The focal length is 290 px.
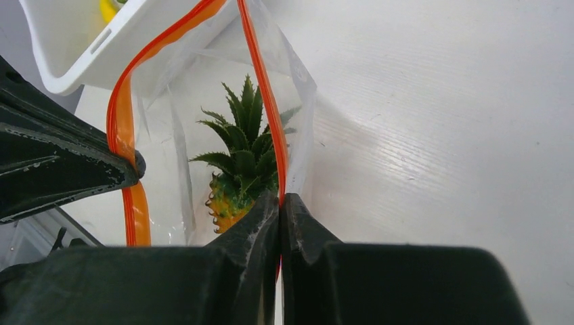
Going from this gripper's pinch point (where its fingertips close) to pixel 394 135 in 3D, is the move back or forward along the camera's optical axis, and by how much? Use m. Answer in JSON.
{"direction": "forward", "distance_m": 0.179}

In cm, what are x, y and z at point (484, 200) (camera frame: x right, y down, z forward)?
(19.9, 3.9, 28.6)

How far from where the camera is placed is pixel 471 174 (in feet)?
0.964

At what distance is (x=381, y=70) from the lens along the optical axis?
1.121 feet

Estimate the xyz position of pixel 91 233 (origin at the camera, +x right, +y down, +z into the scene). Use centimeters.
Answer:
(-34.6, 13.1, 51.9)

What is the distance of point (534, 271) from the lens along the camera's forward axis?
0.870ft

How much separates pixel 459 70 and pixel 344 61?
0.128 m

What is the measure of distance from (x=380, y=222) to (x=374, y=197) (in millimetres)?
28

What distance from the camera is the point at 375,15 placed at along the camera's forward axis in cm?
35.1

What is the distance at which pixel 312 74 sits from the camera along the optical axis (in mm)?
377

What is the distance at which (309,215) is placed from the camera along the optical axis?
0.357ft

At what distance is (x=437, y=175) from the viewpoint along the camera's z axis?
30.6cm

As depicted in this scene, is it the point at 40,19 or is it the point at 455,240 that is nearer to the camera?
the point at 455,240

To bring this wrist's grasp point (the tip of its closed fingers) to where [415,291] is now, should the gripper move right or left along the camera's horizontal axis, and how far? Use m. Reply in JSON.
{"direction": "right", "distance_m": 0.016}

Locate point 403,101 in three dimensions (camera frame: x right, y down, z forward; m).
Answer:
(0.134, -0.068, 0.328)

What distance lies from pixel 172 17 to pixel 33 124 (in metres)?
0.269

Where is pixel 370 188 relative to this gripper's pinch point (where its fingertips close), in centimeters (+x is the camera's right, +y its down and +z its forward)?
(10.1, 1.3, 18.4)

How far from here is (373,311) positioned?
0.097 ft

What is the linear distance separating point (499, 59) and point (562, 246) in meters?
0.185

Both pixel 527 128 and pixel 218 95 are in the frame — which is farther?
pixel 218 95

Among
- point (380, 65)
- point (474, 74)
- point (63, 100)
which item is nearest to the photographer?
point (474, 74)

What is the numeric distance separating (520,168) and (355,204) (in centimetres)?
16.3

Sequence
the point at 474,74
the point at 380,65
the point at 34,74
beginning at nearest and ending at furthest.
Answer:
the point at 474,74, the point at 380,65, the point at 34,74

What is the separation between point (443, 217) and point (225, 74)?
1.122 ft

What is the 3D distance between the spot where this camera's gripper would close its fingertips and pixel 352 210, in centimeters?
21.0

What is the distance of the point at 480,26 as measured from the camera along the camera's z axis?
0.304 metres

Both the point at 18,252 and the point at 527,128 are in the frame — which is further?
the point at 18,252
